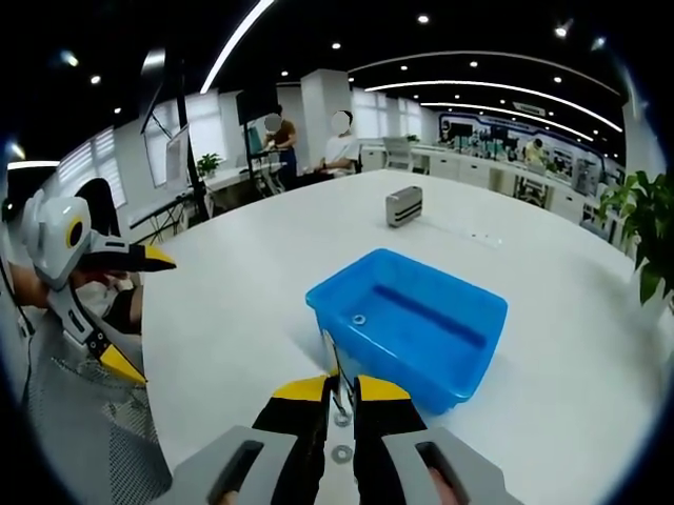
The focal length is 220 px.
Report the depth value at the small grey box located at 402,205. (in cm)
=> It's 43.0 cm away.
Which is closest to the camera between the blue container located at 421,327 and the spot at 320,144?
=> The blue container located at 421,327 is closer.
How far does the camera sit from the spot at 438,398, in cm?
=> Depth: 13.4 cm.
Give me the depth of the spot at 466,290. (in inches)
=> 8.0 in, roughly.
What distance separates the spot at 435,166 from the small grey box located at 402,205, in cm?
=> Around 227.0 cm.
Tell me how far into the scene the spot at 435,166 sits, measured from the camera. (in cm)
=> It's about 220.8 cm away.
